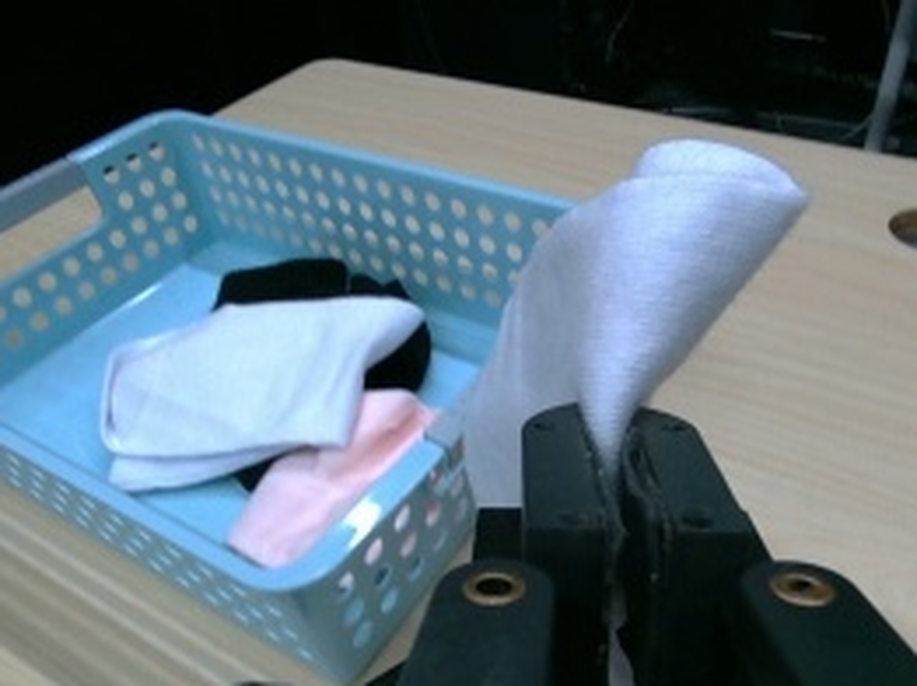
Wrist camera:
1. Would the NumPy slice img[:, img.shape[1] // 2:] include the white cloth @ <232, 390>?
no
2. To find the basket @ <222, 197> in a copy of this photo flipped top-to-bottom, should you look on the left or right?
left
